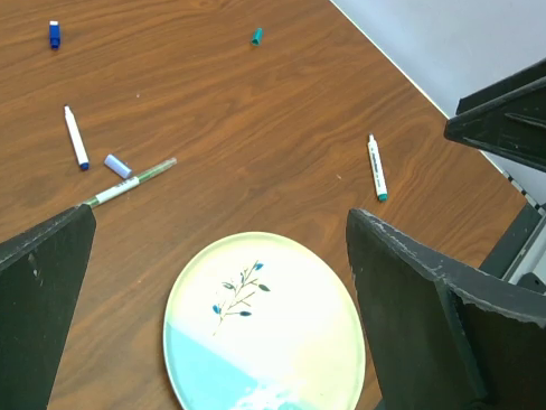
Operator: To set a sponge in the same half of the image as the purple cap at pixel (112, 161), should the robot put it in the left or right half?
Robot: left
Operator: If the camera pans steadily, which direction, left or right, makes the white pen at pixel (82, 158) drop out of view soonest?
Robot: right
